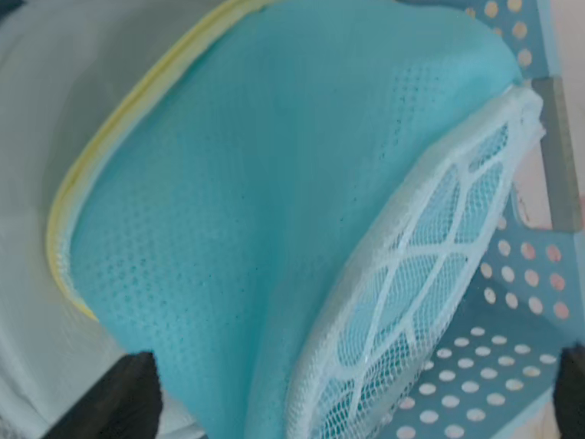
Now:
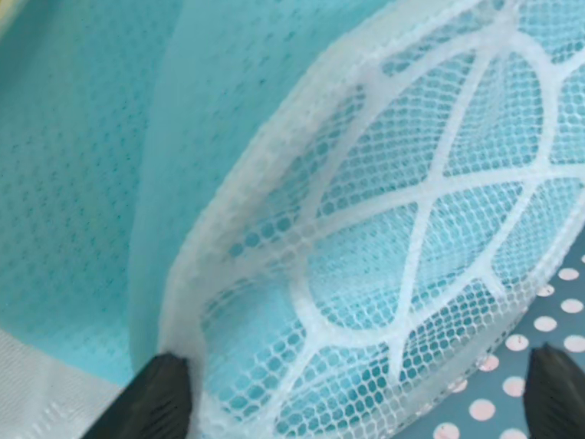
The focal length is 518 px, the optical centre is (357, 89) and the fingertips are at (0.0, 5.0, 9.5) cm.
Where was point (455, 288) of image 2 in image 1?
[393, 335]
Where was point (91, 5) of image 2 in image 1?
[211, 102]
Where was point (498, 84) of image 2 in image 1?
[443, 183]
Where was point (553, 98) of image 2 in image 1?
[464, 195]
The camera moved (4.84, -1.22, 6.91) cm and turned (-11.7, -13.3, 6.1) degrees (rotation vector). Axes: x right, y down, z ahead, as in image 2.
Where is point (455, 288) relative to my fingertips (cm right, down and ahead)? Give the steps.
Match in image 1: (393, 335)
Lens distortion: small, but non-square pixels can throw off triangulation
Estimated depth ≈ 12.8 cm
Right of the camera ≈ 2.4 cm
Down from the camera ≈ 4.6 cm
From the fingertips = (right, down, depth) − fingertips = (2.4, 4.6, 12.8) − (0.0, 5.0, 9.5) = (2.4, -0.4, 3.3) cm
Would closing now pinch that exact spot? no
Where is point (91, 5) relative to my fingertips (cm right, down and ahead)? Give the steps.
Match in image 1: (211, 102)
Lens distortion: small
With the camera's turn undone = (211, 102) rotated by (11.7, 13.3, -6.1) degrees = (331, 5)
Shift in x = 331 − 91 = 240 px
Pixels from centre = 331 − 357 = -26 px
Depth = (focal length × move right − pixels from centre × move ahead) / shift = (518 × 4.84 − (-26) × 6.91) / 240 = (2507.12 − (-179.66)) / 240 = 2686.78 / 240 = 11.2 cm
Right of the camera = (x − centre x) × depth / focal length = (91 − 357) × 11.2 / 518 = -5.8 cm
Down from the camera = (y − centre y) × depth / focal length = (5 − 89) × 11.2 / 518 = -1.8 cm
From the fingertips = (right, down, depth) − fingertips = (-5.8, -1.8, 11.2) − (0.0, 5.0, 9.5) = (-5.8, -6.8, 1.7) cm
Would closing now pinch that exact spot? no
